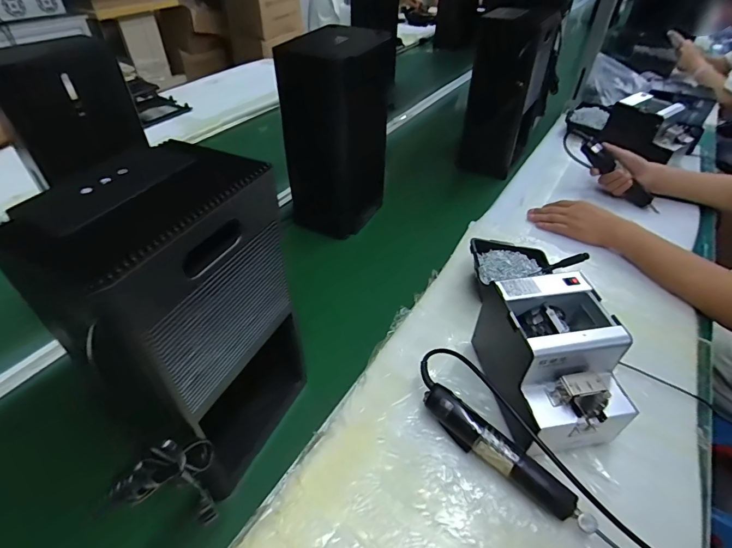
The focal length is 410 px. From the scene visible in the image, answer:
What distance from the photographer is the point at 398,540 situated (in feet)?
1.455

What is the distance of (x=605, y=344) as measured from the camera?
0.472 metres

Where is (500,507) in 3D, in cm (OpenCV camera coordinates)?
(15.4, 26.8, 47.0)

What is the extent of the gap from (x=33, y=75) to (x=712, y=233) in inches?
53.30

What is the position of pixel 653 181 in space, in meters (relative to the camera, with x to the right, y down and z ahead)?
(0.668, -0.216, 0.951)

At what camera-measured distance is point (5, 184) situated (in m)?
0.984

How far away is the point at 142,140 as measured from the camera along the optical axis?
0.818m

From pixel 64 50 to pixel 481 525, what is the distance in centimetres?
90.4

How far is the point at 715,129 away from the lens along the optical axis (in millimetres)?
1255

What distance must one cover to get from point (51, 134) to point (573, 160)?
1.128 m

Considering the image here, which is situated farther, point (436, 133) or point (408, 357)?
point (436, 133)

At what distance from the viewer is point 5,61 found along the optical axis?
0.617m

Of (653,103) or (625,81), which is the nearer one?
(653,103)

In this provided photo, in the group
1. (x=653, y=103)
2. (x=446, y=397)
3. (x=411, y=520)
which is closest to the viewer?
(x=411, y=520)

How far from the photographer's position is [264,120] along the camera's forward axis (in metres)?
1.308

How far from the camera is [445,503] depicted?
47.3 centimetres

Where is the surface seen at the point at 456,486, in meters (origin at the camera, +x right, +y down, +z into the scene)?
(0.108, 0.253, 0.488)

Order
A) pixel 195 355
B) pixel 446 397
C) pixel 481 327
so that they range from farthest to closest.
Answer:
pixel 481 327
pixel 446 397
pixel 195 355

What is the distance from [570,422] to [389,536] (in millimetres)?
242

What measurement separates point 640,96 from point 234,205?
4.279 ft

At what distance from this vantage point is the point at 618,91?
1348 millimetres

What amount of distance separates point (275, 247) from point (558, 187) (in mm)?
822

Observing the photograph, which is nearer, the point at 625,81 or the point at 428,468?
the point at 428,468
